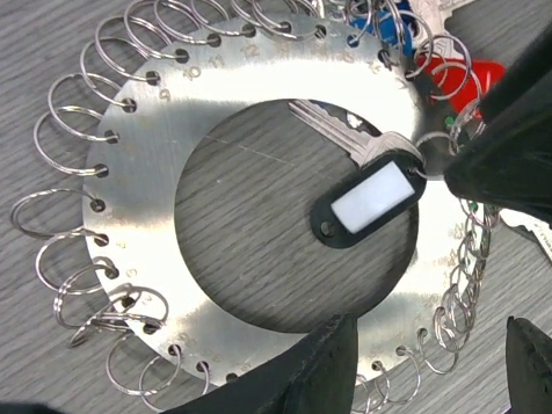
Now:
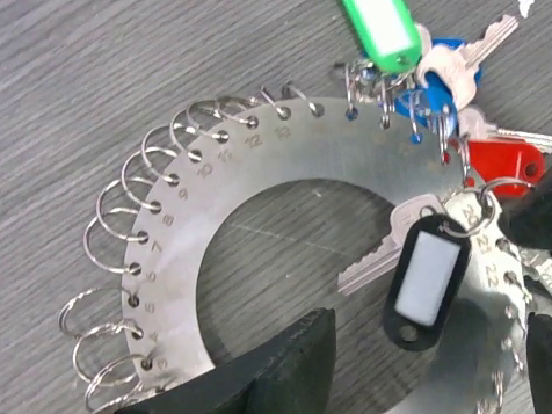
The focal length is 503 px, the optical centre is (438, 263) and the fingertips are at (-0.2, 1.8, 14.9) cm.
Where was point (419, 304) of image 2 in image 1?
[358, 214]
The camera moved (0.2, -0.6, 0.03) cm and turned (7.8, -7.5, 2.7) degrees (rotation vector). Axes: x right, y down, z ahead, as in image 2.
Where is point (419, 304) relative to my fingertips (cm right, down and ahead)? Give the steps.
Match in image 1: (358, 214)
Lens distortion: small
With the camera's turn undone = (358, 214) rotated by (-7.8, 7.5, -2.7) degrees = (424, 285)
Shift in y = 285 - 304 = -19 px
Pixels from centre = 285 - 263 = 22 px
Depth = (focal length * move down - pixels from centre * move ahead) / shift = (503 * (-0.6) - 22 * 0.03) / (-19) = (-301.8 - 0.66) / (-19) = -302.46 / (-19) = 15.9 cm
Right of the camera = (x - centre x) * depth / focal length = (419 - 438) * 15.9 / 503 = -0.6 cm
Down from the camera = (y - centre y) * depth / focal length = (304 - 263) * 15.9 / 503 = 1.3 cm
Offset = (right, down, depth) - fingertips = (-0.6, 1.3, 15.9) - (-0.2, 1.8, 14.9) = (-0.4, -0.5, 1.0) cm
Between the fingers? maybe
